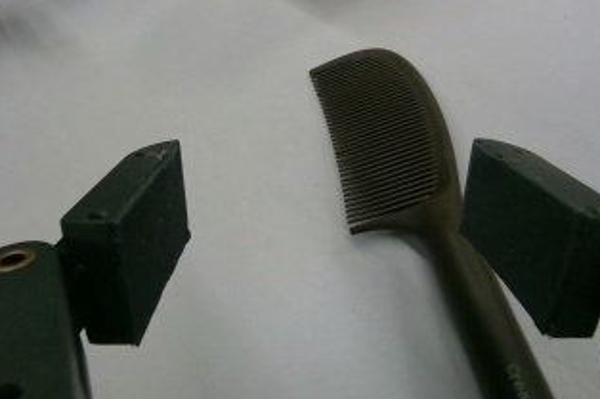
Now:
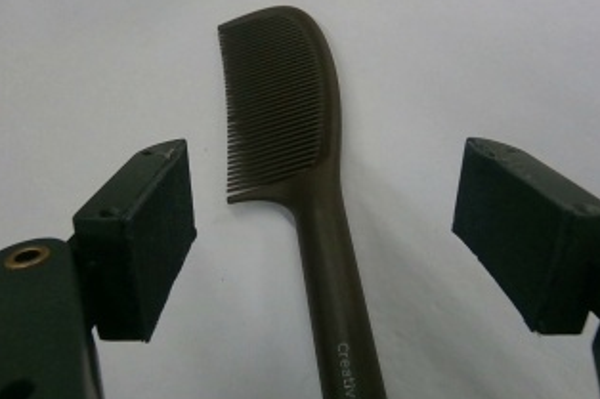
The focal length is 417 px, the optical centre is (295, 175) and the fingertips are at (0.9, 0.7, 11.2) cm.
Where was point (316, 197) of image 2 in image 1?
[444, 222]
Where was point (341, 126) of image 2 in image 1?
[454, 157]
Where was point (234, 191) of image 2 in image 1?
[355, 222]
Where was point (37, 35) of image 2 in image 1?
[131, 90]
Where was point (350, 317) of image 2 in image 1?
[510, 341]
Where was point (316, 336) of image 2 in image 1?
[474, 362]
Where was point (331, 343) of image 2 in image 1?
[500, 365]
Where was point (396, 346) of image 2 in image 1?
[553, 370]
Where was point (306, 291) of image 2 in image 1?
[451, 317]
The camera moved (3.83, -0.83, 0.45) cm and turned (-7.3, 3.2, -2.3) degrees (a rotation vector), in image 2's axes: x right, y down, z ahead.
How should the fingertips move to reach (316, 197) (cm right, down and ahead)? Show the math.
Same point in image 1: (444, 222)
Lens distortion: small
Corrected for the turn = (444, 222) rotated by (7.3, -3.2, 2.3) degrees = (416, 174)
Shift in x = 416 - 316 = 100 px
Pixels from centre = 416 - 295 = 121 px
Depth = (focal length · move right - pixels from centre · move ahead) / shift = (417 · 3.83 - 121 · 0.45) / 100 = (1597.11 - 54.45) / 100 = 1542.66 / 100 = 15.4 cm
Right of the camera = (x - centre x) · depth / focal length = (316 - 295) · 15.4 / 417 = 0.8 cm
Down from the camera = (y - centre y) · depth / focal length = (197 - 175) · 15.4 / 417 = 0.8 cm
From the fingertips = (right, down, depth) - fingertips = (0.8, 0.8, 15.4) - (0.9, 0.7, 11.2) = (-0.1, 0.1, 4.2) cm
Between the fingers? no
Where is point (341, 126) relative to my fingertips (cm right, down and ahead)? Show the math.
Same point in image 1: (454, 157)
Lens distortion: small
Corrected for the turn = (454, 157) rotated by (7.3, -3.2, 2.3) degrees = (431, 110)
Shift in x = 431 - 341 = 90 px
Pixels from centre = 431 - 295 = 136 px
Depth = (focal length · move right - pixels from centre · move ahead) / shift = (417 · 3.83 - 136 · 0.45) / 90 = (1597.11 - 61.2) / 90 = 1535.91 / 90 = 17.1 cm
Right of the camera = (x - centre x) · depth / focal length = (341 - 295) · 17.1 / 417 = 1.9 cm
Down from the camera = (y - centre y) · depth / focal length = (126 - 175) · 17.1 / 417 = -2.0 cm
From the fingertips = (right, down, depth) - fingertips = (1.9, -2.0, 17.1) - (0.9, 0.7, 11.2) = (1.0, -2.7, 5.9) cm
Between the fingers? no
